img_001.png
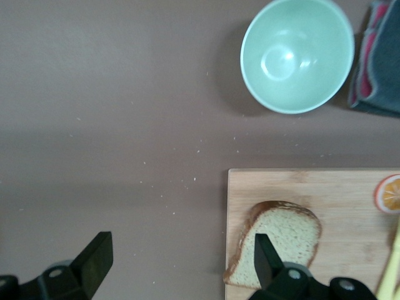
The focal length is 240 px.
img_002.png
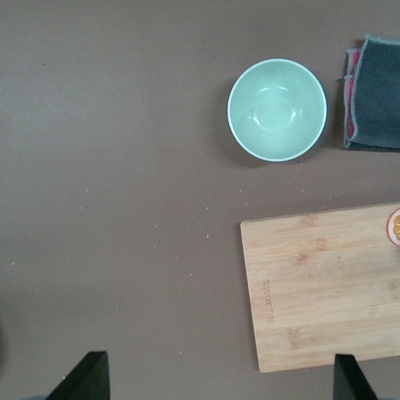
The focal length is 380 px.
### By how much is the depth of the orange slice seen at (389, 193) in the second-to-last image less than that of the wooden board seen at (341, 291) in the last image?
0.227 m.

